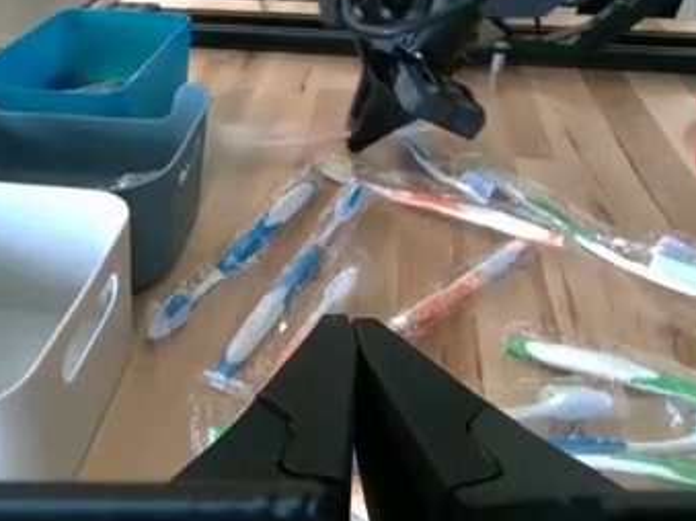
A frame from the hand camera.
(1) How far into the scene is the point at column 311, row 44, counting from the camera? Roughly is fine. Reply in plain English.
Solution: From the lens, the point at column 311, row 44 is about 70 centimeters away.
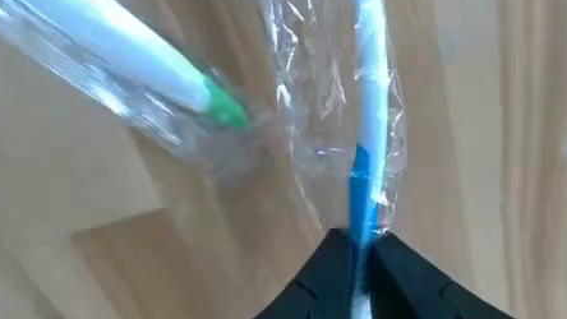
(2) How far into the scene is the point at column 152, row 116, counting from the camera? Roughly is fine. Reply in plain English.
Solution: From the lens, the point at column 152, row 116 is about 11 centimeters away.
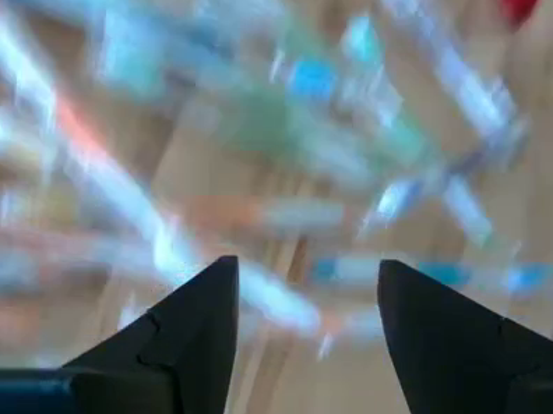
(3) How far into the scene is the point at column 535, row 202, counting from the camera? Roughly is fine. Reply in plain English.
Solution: From the lens, the point at column 535, row 202 is about 37 centimeters away.
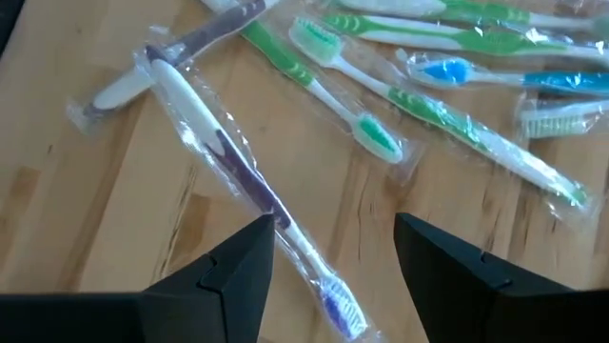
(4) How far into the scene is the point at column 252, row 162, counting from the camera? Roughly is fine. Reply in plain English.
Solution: From the lens, the point at column 252, row 162 is about 17 centimeters away.
